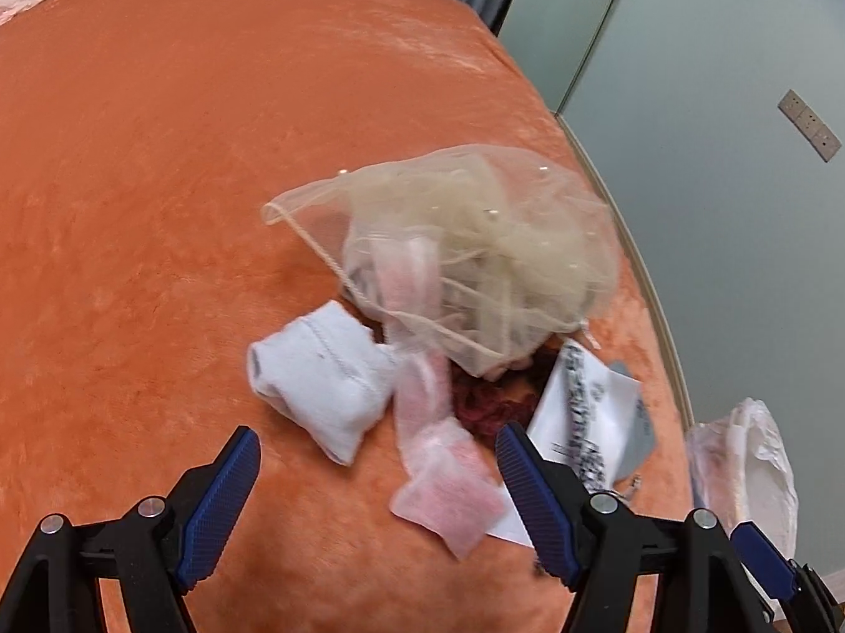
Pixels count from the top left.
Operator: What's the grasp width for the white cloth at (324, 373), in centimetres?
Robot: 5.6 centimetres.
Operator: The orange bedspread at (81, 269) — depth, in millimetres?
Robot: 185 millimetres.
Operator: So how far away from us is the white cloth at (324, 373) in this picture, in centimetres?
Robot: 15.4 centimetres.
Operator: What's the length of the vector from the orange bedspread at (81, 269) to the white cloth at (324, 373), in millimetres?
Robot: 173 millimetres.
